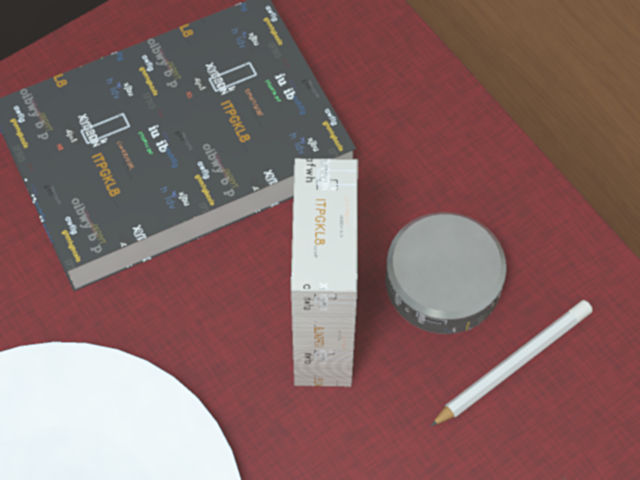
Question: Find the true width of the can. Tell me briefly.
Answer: 0.085 metres wide.

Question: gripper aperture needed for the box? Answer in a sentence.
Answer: It measures about 0.039 metres.

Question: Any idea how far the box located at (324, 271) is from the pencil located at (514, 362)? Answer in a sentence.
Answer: They're about 0.203 metres apart.

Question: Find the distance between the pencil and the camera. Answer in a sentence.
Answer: It's 1.050 metres away.

